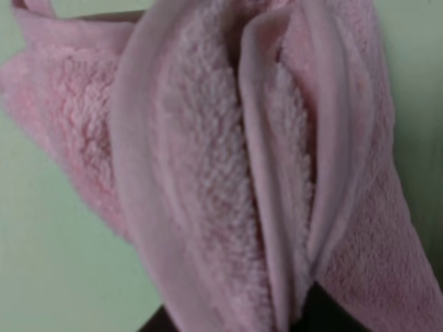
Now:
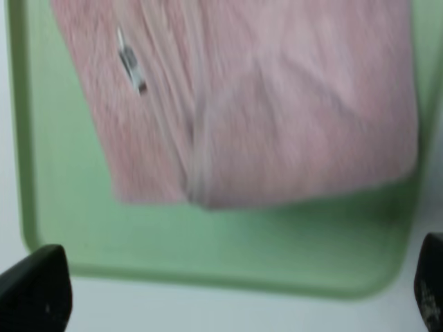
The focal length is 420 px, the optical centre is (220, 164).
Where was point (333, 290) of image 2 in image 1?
out of view
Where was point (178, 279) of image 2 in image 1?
out of view
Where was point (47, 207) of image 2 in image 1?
out of view
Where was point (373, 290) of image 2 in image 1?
out of view
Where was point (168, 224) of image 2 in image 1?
out of view
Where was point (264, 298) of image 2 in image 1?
out of view
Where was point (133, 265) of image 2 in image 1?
out of view
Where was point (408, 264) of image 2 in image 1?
out of view
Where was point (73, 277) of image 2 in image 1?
out of view
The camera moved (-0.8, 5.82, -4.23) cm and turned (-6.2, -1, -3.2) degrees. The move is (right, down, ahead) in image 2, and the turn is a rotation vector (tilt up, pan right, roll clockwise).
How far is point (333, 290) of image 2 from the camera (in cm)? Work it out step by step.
Match in image 1: out of view, so can't triangulate
Estimated depth ≈ 30.4 cm
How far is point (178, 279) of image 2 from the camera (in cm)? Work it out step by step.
Match in image 1: out of view, so can't triangulate
Estimated depth ≈ 30.7 cm
